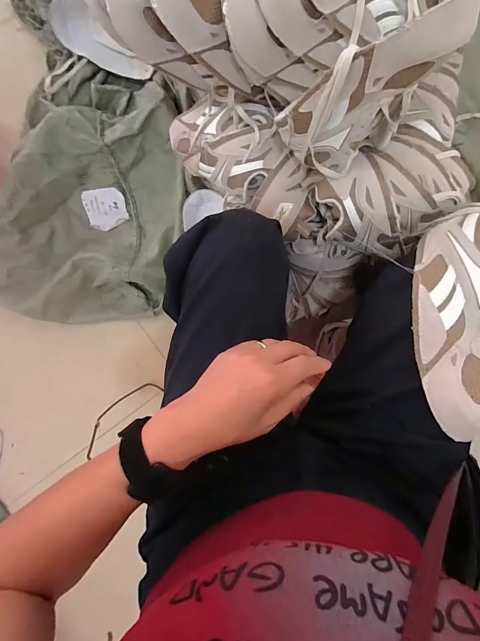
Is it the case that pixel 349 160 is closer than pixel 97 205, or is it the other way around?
pixel 349 160

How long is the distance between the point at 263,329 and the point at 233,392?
0.095 metres

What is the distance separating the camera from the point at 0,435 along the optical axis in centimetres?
78.0

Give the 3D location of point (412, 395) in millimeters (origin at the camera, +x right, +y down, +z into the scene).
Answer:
(199, 84, 358)

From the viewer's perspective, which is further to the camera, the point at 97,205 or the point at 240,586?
the point at 97,205

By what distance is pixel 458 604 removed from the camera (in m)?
0.177

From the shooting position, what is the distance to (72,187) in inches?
29.27

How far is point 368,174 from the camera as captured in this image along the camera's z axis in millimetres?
398

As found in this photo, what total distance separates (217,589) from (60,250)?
77.9 centimetres

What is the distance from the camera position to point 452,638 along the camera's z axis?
0.162 meters

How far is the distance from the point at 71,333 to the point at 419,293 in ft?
2.532

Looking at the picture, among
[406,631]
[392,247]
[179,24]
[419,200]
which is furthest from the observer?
[392,247]

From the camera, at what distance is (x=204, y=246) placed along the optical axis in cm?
34.7

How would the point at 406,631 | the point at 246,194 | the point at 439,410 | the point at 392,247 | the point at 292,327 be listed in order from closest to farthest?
the point at 406,631, the point at 439,410, the point at 392,247, the point at 246,194, the point at 292,327

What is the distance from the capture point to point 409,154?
1.301ft

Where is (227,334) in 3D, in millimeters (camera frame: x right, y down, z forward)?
(-10, 13, 334)

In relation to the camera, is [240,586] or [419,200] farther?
[419,200]

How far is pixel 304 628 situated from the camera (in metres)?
0.162

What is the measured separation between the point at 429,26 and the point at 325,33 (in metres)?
0.169

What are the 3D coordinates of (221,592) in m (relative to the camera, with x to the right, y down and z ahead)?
(-0.008, 0.142, 0.176)

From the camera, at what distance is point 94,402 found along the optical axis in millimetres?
839

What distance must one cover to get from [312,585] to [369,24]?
1.710ft

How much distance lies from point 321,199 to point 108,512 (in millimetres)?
417
